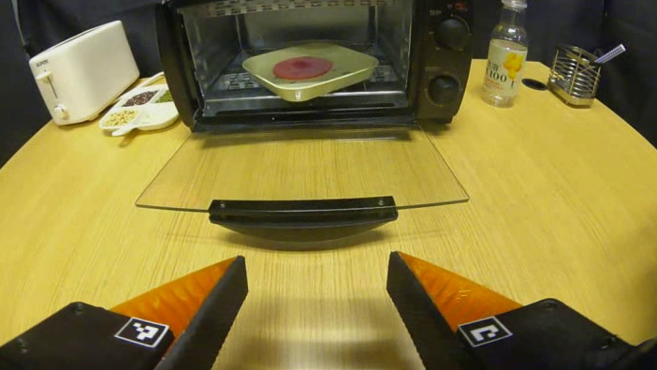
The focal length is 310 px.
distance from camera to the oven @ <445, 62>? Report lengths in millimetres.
Around 261 millimetres.
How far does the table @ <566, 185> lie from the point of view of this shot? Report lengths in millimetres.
Around 251 millimetres.
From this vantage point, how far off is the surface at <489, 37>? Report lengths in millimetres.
Around 579 millimetres.
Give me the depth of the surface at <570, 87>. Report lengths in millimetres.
Around 354 millimetres.
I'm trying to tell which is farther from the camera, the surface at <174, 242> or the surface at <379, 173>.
The surface at <379, 173>.
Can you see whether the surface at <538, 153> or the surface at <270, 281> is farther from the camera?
The surface at <538, 153>.
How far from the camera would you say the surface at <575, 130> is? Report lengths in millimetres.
Around 321 millimetres.
